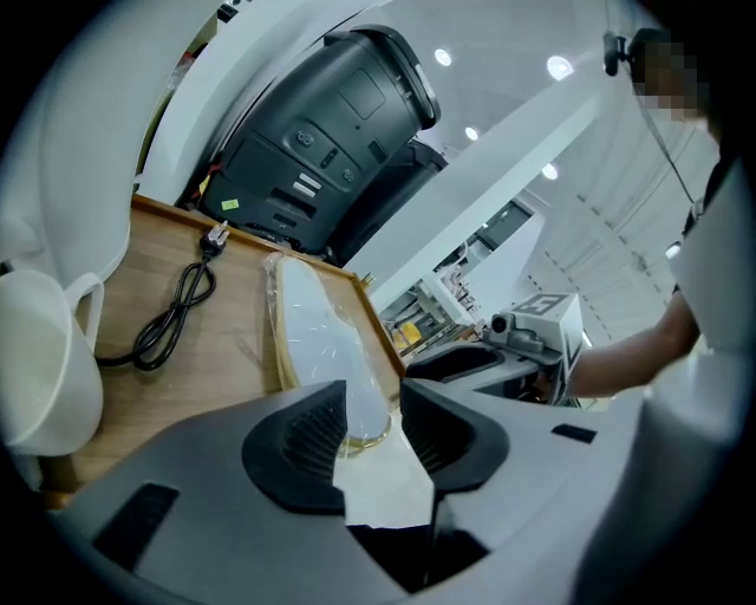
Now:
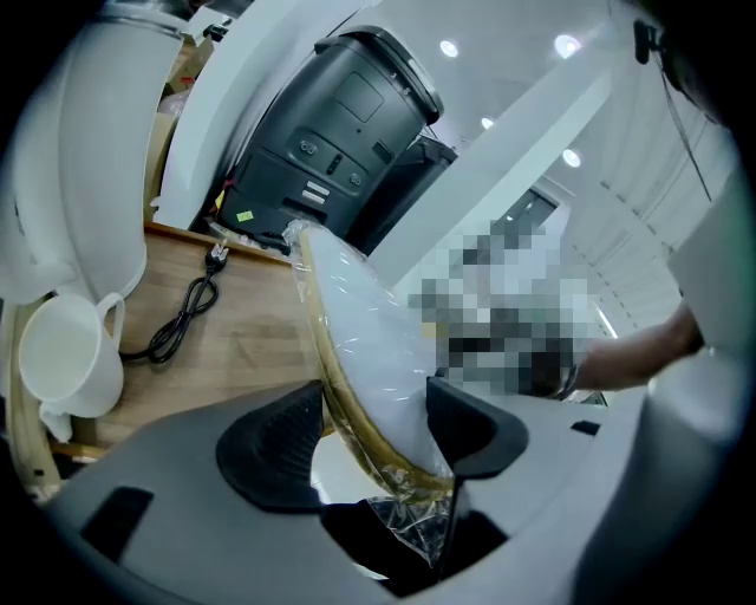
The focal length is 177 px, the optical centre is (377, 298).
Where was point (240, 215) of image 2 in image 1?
[225, 203]
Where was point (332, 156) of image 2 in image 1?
[328, 150]
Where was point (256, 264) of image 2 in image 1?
[255, 252]
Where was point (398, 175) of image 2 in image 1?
[388, 175]
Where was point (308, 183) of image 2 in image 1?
[301, 175]
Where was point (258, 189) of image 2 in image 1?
[247, 177]
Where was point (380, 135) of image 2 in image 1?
[377, 134]
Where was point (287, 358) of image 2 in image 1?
hidden
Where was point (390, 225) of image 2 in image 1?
[376, 225]
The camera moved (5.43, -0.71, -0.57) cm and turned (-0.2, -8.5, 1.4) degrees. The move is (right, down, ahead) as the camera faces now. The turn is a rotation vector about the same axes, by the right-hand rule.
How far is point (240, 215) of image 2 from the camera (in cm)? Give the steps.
Match in image 1: (225, 203)
Lens distortion: too large to triangulate
Estimated depth ~ 53.8 cm
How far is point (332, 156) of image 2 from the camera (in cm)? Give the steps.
Match in image 1: (328, 150)
Lens distortion: too large to triangulate
Estimated depth ~ 53.3 cm
